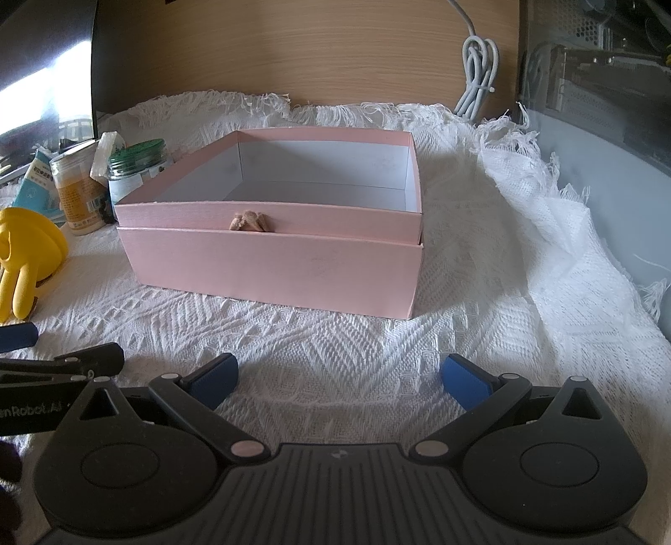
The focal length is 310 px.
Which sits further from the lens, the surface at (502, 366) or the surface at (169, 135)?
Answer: The surface at (169, 135)
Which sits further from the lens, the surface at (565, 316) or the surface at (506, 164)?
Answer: The surface at (506, 164)
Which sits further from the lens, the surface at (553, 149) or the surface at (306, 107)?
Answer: The surface at (306, 107)
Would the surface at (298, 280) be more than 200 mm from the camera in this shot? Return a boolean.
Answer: False
